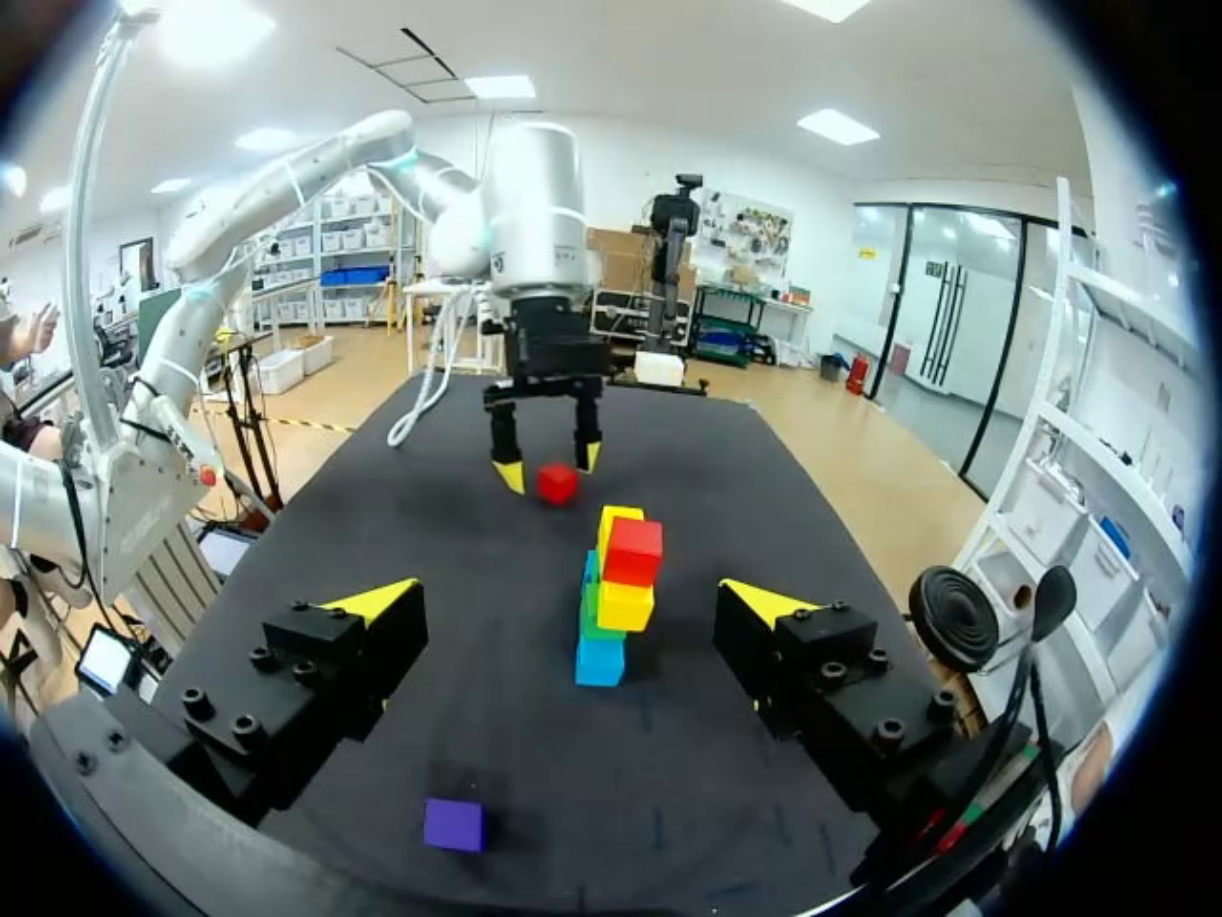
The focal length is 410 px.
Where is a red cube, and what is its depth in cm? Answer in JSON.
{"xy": [634, 545], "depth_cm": 22.2}
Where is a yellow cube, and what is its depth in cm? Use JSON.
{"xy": [625, 606], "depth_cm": 22.6}
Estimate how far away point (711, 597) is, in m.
0.335
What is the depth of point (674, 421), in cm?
66.2
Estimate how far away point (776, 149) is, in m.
3.264
